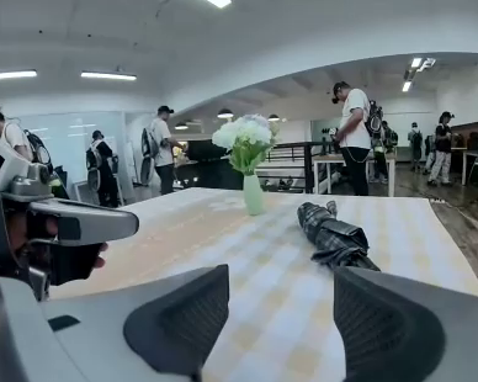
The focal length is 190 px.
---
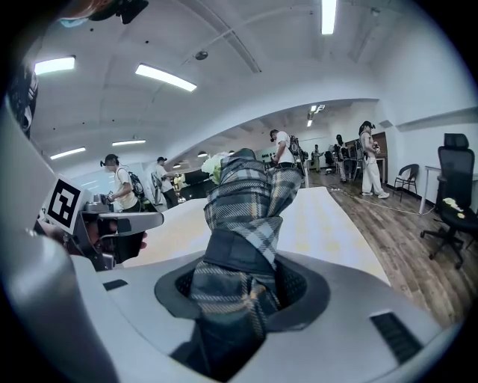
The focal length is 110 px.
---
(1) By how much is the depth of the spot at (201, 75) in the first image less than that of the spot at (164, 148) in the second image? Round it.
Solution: 0.7m
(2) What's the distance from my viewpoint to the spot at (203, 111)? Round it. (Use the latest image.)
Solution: 3.2m
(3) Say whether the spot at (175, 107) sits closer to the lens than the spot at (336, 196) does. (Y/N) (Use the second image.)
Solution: N
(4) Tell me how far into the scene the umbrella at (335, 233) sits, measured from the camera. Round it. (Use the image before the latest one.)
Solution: 0.3m
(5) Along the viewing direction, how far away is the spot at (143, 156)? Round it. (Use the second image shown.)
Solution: 4.1m
